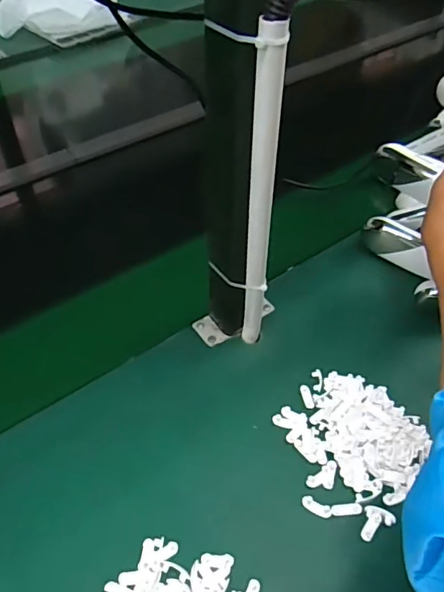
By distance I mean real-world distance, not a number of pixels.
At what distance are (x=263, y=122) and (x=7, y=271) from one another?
1.237 meters

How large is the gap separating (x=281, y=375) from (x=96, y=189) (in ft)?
3.447

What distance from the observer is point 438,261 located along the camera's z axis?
1.569ft

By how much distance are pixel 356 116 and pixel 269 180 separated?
1683 mm

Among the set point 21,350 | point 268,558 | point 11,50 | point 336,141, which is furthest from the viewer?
point 336,141

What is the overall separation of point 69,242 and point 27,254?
0.404 feet

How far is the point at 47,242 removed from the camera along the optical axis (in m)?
1.457

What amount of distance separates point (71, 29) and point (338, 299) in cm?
95.1

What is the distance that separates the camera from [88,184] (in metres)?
1.430

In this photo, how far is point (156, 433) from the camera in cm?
52.2

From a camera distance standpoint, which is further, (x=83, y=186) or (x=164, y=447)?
(x=83, y=186)

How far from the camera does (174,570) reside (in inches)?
16.89

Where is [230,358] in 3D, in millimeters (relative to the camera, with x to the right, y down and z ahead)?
(10, 73, 582)

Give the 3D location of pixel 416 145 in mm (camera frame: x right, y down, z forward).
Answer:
(304, -235, 787)

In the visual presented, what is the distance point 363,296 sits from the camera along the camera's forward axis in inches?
25.08

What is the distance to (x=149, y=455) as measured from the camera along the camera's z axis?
1.662 ft

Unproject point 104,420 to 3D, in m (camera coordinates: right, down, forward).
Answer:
(-0.127, 0.135, 0.535)

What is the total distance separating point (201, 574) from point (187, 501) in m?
0.065

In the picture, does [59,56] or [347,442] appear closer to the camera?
[347,442]

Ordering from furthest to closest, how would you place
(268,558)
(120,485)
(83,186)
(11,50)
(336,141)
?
(336,141), (83,186), (11,50), (120,485), (268,558)

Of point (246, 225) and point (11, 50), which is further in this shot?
point (11, 50)

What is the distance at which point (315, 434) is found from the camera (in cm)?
51.6

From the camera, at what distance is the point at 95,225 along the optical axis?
1.481 meters
